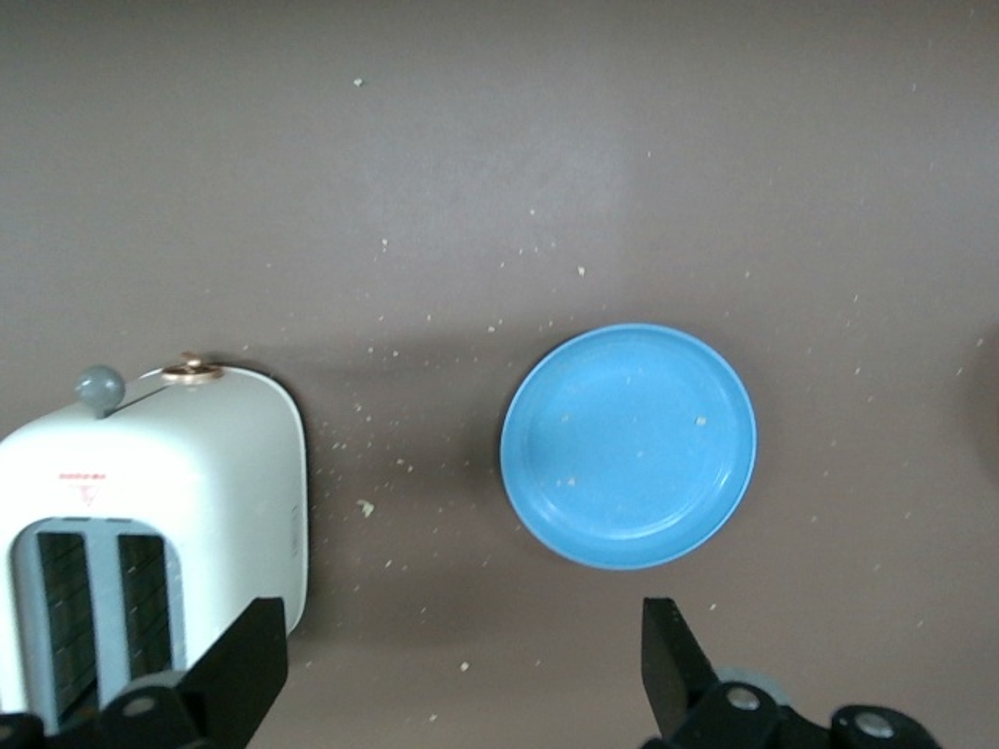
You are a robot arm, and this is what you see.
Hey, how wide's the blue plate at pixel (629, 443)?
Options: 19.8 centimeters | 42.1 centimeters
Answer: 19.8 centimeters
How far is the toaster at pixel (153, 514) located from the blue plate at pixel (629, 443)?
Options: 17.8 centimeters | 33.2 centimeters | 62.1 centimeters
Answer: 33.2 centimeters
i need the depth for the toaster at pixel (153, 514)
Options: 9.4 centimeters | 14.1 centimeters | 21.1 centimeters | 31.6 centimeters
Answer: 31.6 centimeters
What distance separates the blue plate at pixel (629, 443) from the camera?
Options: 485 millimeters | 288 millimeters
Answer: 485 millimeters
